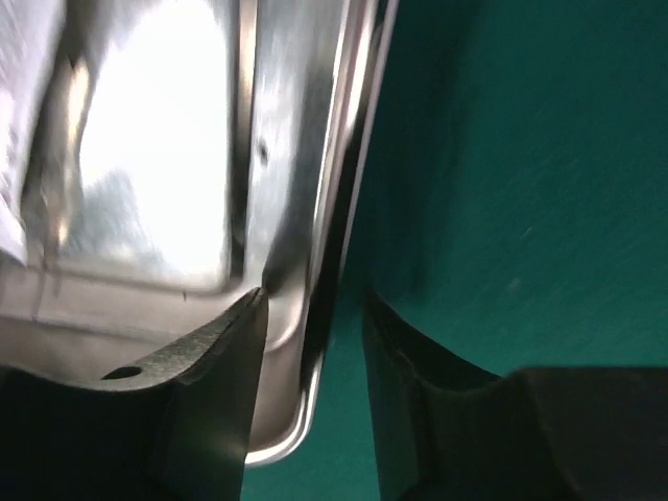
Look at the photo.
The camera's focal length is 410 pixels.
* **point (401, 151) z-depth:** 0.12 m
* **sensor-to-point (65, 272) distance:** 0.15 m
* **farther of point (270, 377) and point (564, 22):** point (270, 377)
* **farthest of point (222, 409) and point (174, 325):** point (174, 325)
